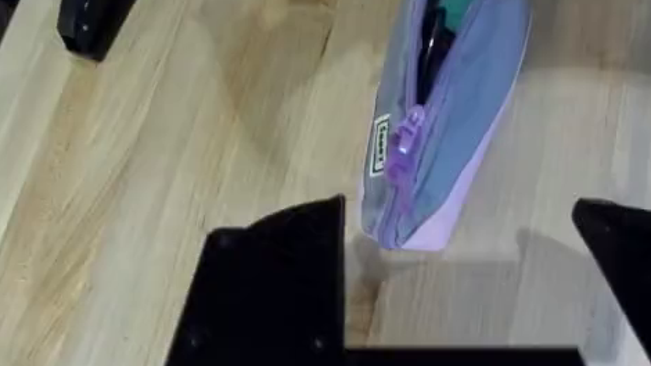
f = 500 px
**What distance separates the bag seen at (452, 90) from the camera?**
approximately 29.6 cm

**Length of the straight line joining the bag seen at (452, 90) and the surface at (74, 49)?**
approximately 33.8 cm

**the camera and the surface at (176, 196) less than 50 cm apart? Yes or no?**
yes

